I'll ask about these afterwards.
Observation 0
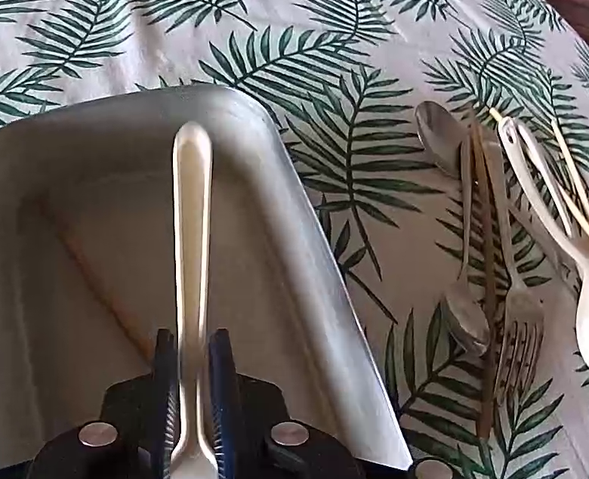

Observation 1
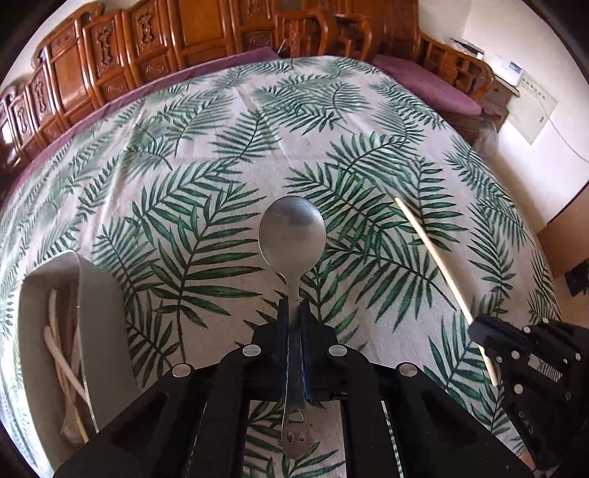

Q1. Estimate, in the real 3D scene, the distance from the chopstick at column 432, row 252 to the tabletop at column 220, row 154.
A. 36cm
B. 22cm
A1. B

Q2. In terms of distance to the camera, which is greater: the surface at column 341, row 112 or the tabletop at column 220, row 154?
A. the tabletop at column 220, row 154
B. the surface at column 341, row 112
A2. B

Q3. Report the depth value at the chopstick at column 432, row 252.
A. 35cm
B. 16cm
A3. B

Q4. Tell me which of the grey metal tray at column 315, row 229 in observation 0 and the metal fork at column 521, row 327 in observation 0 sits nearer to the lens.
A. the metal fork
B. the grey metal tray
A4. B

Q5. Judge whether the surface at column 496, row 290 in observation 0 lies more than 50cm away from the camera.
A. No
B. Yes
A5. A

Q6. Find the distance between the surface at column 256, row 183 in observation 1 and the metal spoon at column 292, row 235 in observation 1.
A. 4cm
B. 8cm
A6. B

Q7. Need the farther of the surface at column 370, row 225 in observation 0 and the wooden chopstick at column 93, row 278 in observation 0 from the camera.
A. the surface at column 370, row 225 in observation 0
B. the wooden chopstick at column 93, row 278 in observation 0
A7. A

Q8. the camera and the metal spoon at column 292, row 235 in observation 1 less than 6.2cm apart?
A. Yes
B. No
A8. B

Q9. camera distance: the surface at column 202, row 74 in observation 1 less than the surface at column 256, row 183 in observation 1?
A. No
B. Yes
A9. A

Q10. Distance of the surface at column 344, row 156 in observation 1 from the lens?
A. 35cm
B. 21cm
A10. B

